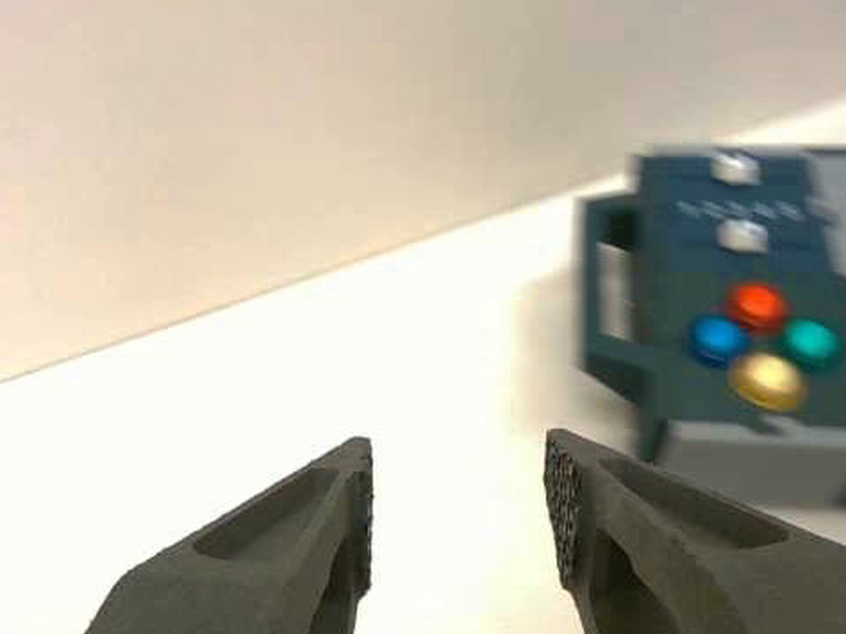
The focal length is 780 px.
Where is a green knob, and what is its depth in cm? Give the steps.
Position in the image: (812, 345)
Edges: (785, 327), (834, 360)
Apparent size = sqrt((834 - 785)^2 + (360 - 327)^2) = 59 px
True size ≈ 2.9 cm
Distance from the camera = focal length * true size / apparent size = 780 * 2.9 / 59 = 38.3 cm
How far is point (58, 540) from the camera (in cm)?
48.8
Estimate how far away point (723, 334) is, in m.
0.418
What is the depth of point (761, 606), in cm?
7.5
